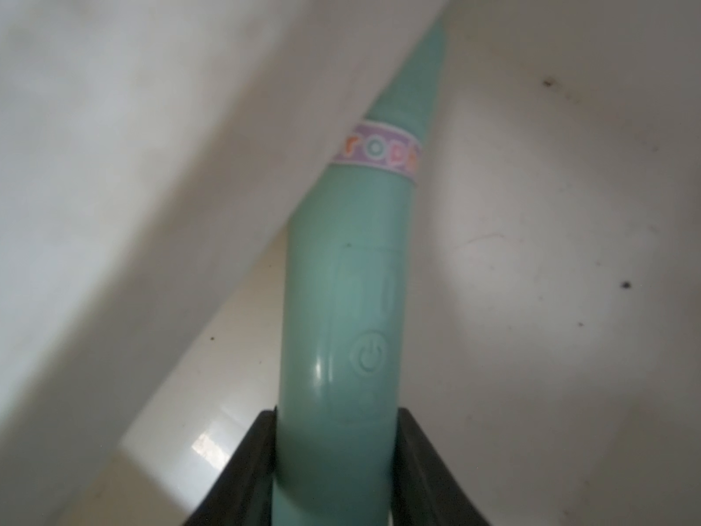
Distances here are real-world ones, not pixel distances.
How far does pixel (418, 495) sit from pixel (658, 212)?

12.2cm

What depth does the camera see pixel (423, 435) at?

8.3cm

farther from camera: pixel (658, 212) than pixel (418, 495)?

yep

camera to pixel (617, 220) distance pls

11.4cm

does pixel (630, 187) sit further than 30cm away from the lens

nope

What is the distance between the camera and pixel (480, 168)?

11.3cm

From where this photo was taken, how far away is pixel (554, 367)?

11.9cm

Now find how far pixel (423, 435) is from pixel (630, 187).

10.9cm

